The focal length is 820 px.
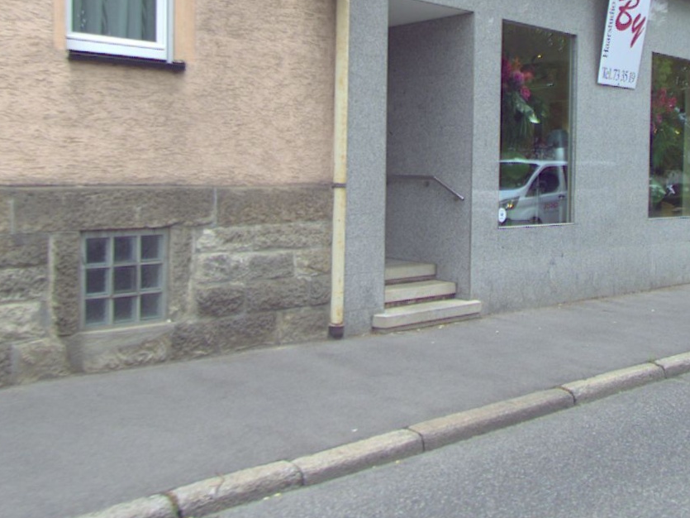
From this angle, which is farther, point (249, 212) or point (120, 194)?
point (249, 212)

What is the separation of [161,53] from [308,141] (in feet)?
4.65

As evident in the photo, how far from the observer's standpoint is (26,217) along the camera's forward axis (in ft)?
16.8

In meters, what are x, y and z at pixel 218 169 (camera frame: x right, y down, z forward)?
(-0.97, -0.66, 6.16)

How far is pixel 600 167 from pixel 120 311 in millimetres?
6124

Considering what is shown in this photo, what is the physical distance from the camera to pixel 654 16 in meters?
10.4

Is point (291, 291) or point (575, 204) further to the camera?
point (575, 204)

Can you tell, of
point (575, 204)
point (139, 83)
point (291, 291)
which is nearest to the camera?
point (139, 83)

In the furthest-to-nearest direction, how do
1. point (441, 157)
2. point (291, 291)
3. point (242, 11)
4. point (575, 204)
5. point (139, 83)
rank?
point (575, 204)
point (441, 157)
point (291, 291)
point (242, 11)
point (139, 83)

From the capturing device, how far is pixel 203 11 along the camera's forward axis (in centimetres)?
592

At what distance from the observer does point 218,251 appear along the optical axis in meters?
6.17

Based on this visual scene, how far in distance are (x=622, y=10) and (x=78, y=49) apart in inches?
264

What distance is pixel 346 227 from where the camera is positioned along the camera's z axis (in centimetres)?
696

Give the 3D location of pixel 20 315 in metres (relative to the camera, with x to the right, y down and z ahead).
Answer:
(-2.08, 0.34, 5.21)

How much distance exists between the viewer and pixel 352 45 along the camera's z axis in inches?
273

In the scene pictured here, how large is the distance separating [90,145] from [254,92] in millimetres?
1426

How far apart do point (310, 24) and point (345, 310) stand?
92.1 inches

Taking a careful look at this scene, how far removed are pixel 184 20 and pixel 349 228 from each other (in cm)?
222

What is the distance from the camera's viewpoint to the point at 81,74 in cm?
536

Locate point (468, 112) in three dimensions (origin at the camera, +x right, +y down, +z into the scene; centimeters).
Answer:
(123, -141, 815)

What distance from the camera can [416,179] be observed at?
8761mm

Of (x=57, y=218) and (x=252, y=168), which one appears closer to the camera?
(x=57, y=218)

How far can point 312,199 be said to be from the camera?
675cm
